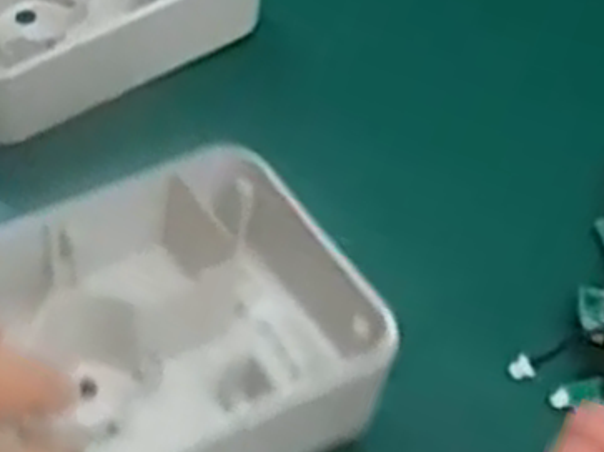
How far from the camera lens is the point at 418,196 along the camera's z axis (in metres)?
0.753

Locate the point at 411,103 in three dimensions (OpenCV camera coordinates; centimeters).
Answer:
(6.3, -7.2, 75.5)

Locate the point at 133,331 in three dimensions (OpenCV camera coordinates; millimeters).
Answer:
(-51, 32, 378)

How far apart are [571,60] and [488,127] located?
0.060 metres

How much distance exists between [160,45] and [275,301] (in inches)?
4.30

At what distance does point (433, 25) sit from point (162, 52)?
322 mm

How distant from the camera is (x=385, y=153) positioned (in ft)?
2.465

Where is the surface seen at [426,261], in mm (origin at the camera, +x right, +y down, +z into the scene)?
(71, 21, 752)

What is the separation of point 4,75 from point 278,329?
0.130 metres

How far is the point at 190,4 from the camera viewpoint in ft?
1.497

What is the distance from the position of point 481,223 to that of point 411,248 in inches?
1.72

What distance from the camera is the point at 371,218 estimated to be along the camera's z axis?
74.9cm

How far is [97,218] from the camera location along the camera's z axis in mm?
402

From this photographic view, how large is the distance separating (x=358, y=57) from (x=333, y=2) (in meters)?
0.036

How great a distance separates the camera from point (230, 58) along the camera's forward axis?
0.708 m

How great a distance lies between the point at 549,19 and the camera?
758mm

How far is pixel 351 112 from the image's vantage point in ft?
2.457

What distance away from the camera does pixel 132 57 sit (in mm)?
455
